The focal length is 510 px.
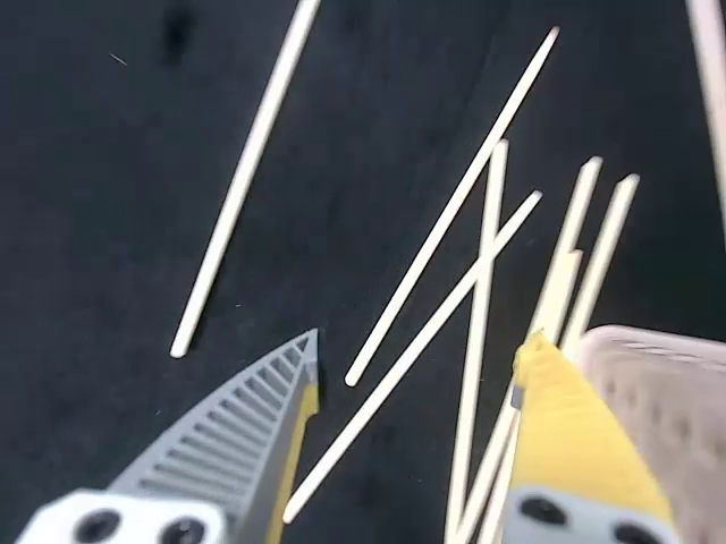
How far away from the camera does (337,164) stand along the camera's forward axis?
0.837ft

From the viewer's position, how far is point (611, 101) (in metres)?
0.254

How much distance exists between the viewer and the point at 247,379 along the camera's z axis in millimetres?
112

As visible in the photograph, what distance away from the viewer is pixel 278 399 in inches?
4.18

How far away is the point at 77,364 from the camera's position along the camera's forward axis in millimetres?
253

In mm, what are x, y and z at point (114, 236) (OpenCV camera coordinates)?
(-117, -15, 255)

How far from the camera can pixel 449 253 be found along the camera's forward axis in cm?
25.2

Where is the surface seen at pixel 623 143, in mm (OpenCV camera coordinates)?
(133, -60, 253)

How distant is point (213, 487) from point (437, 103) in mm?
218

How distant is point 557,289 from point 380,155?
4.24 inches

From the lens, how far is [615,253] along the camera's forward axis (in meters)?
0.251

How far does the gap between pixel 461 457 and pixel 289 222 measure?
141mm

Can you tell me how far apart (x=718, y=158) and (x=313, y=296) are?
0.209 m

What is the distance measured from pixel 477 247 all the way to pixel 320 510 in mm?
148

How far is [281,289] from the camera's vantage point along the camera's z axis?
25.3 centimetres

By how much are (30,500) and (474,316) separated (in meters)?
0.235

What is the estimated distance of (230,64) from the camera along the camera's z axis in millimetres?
258

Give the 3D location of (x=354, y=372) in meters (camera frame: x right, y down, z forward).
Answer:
(0.002, 0.052, 0.249)
